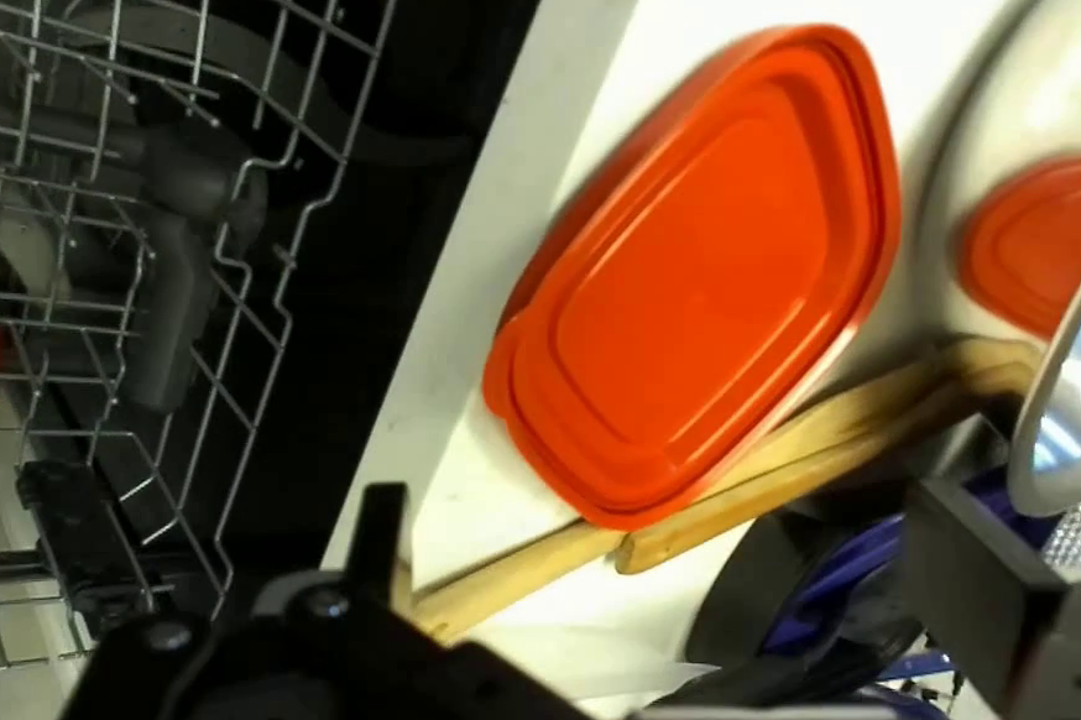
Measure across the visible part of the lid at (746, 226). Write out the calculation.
True size ≈ 15.9 cm
Opposite edges: (538, 472), (874, 77)
Size in pixels = √((874 − 538)² + (472 − 77)²) = 519 px
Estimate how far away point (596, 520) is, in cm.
33.2
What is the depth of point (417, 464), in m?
0.302
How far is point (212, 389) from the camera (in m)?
0.592
